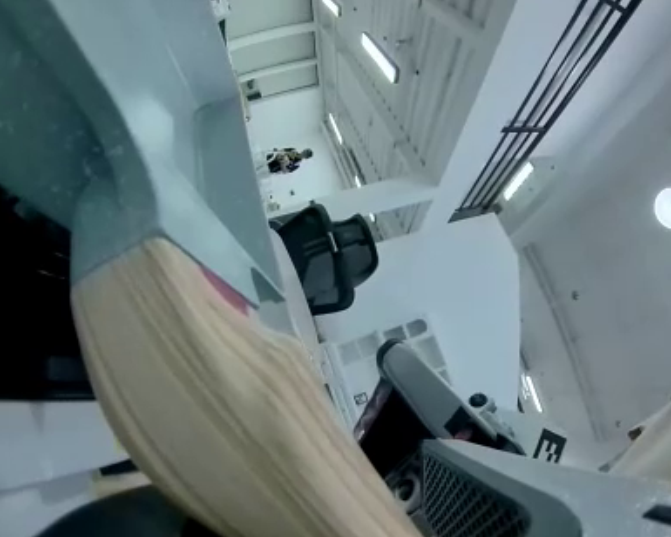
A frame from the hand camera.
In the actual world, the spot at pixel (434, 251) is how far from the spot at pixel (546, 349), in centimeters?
roughly 459.9 centimeters
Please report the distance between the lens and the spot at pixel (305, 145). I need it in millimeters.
roughly 5414 millimeters
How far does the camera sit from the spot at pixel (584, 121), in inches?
roughly 88.7 inches
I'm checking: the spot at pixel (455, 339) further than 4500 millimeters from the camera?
no
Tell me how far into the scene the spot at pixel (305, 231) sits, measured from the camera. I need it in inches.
roughly 46.8 inches
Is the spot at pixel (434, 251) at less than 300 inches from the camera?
yes
